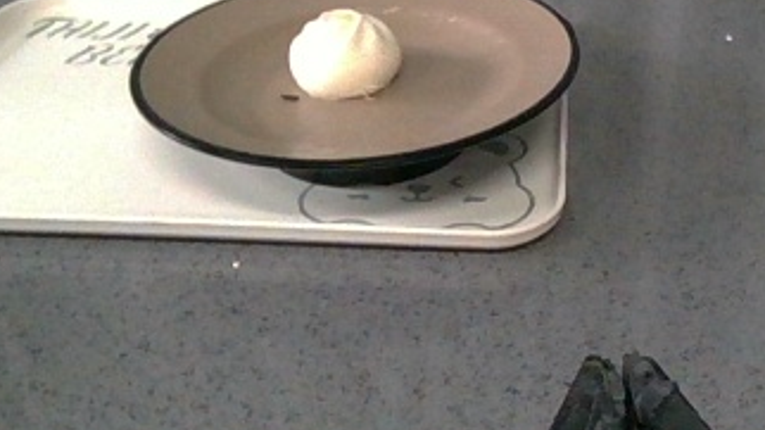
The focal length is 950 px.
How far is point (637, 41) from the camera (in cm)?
61.5
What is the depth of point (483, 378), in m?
0.350
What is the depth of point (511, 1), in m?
0.545
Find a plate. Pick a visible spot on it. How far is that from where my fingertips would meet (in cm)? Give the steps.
Where the fingertips would meet: pixel (593, 380), depth ≈ 10.0 cm
Plate: pixel (488, 55), depth ≈ 51.7 cm
Forward = object depth - fingertip depth = 51.7 - 10.0 = 41.7 cm
Right of the fingertips ≈ -2.5 cm
Down from the fingertips ≈ -8.4 cm
Total distance = √(forward² + right² + down²) = √(41.7² + (-2.5)² + (-8.4)²) = 42.6 cm
